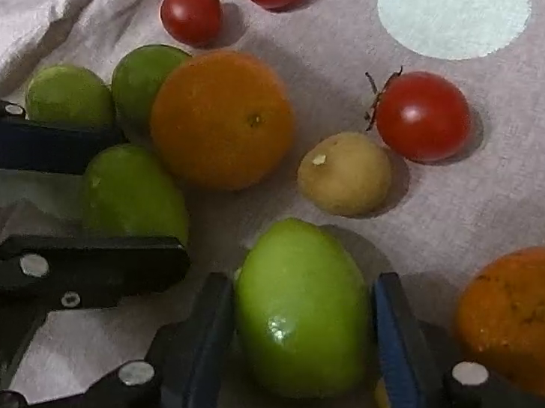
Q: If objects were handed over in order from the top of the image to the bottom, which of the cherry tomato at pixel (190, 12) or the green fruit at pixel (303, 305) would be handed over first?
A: The cherry tomato
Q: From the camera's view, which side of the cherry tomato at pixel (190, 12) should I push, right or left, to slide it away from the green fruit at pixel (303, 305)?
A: Right
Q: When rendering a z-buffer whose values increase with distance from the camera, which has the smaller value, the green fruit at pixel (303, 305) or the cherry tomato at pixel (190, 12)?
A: The green fruit
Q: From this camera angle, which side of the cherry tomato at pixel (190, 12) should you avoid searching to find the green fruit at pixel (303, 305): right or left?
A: Left
